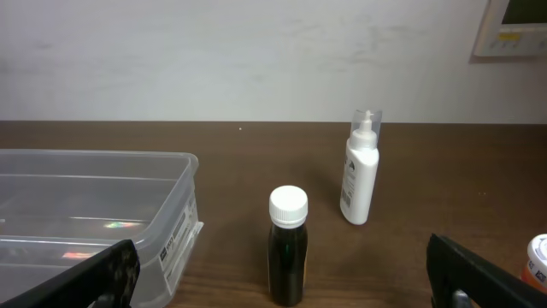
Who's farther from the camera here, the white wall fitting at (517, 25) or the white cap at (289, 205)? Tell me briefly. The white wall fitting, by depth.
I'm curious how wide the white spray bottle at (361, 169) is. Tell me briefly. I'd say 1.4 in.
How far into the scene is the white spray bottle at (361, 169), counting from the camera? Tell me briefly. Close to 11.7 in.
